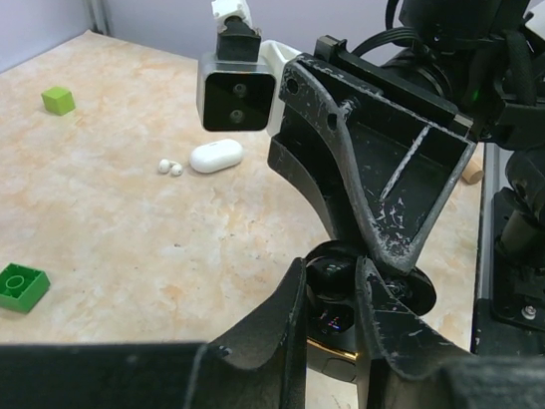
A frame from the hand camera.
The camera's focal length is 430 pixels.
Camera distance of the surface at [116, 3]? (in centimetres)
82.9 cm
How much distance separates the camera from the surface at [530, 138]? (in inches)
10.9 in
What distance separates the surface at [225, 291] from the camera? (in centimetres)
41.5 cm
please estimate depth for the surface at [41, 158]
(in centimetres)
55.0 cm
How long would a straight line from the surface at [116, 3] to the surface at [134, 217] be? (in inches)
20.9 in
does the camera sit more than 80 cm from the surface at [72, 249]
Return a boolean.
false
